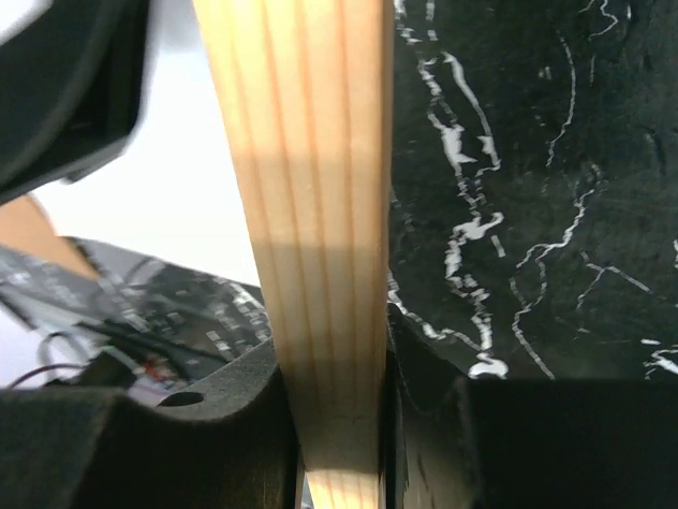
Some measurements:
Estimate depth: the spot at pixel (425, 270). Approx. 8.7 inches
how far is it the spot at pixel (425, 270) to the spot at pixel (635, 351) Approx. 3.8 inches
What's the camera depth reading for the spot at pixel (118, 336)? Approx. 23.5 inches
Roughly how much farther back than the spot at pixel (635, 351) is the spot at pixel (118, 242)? Approx. 7.5 inches
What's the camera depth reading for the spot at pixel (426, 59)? Approx. 5.8 inches
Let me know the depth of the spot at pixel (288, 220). Approx. 3.0 inches
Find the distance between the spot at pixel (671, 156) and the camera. Approx. 5.1 inches
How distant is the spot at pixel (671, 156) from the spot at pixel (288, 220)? Approx. 4.8 inches
